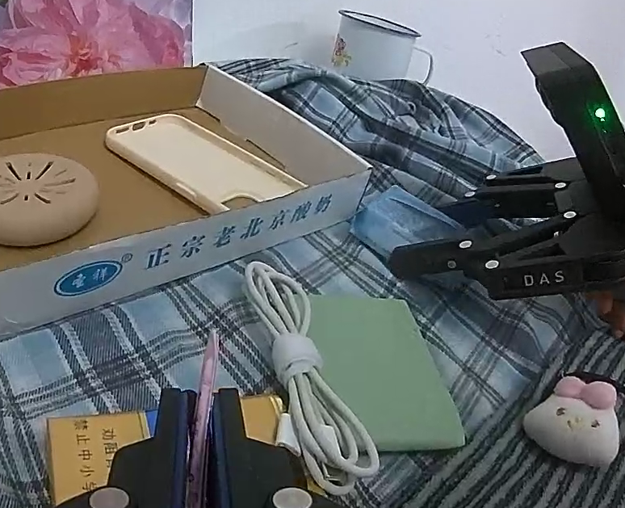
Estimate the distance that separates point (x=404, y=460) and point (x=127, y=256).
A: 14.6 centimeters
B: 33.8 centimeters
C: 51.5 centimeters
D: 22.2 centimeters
A
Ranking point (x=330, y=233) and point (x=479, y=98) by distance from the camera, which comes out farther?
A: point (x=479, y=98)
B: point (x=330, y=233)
A
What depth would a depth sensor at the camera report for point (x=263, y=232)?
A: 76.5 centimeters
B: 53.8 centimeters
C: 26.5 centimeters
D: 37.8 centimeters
C
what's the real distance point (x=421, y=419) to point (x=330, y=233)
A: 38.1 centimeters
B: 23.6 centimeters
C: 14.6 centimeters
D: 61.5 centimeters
C
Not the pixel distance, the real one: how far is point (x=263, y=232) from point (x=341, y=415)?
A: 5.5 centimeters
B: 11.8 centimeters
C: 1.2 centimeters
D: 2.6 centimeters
B
